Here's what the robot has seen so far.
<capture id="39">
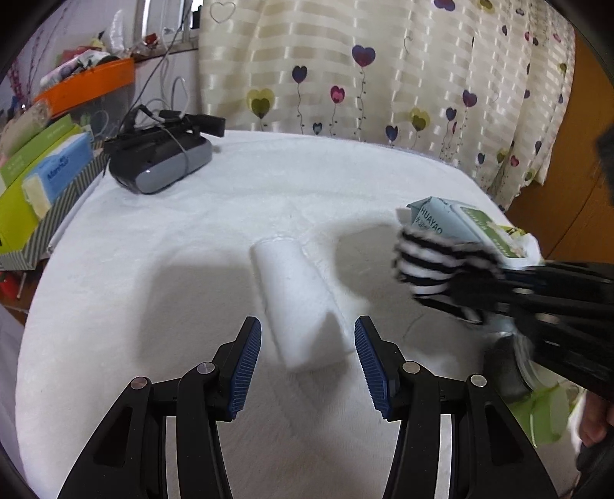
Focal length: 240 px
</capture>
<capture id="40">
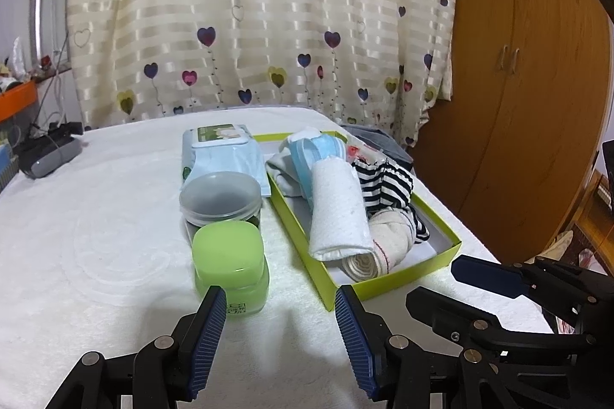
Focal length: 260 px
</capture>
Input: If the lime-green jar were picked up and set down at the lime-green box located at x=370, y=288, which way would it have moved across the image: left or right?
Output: Right.
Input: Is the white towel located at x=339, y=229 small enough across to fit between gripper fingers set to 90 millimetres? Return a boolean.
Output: True
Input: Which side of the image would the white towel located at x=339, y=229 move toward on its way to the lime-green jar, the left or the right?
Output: Left.
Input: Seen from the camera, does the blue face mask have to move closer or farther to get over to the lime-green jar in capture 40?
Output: Closer.
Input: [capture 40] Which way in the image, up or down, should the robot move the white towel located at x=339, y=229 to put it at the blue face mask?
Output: Up.
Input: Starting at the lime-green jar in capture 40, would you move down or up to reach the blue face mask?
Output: Up.
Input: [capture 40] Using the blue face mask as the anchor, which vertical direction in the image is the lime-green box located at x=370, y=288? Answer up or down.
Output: Down.
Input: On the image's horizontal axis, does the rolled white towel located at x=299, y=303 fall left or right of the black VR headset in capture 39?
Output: Right.
